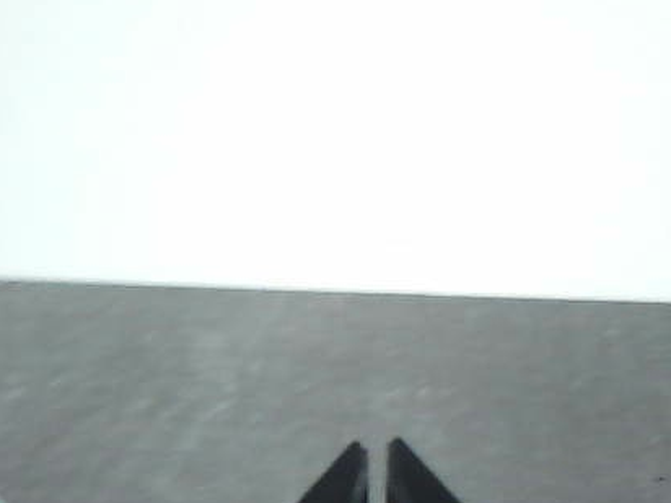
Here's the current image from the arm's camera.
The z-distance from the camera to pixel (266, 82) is 718 mm.
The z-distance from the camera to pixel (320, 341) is 685 mm.
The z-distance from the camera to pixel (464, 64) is 682 mm.
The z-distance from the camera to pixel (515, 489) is 486 mm.
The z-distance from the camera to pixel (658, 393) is 584 mm.
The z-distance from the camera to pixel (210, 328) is 717 mm.
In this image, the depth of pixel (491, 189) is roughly 720 mm.
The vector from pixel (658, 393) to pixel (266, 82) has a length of 452 mm.
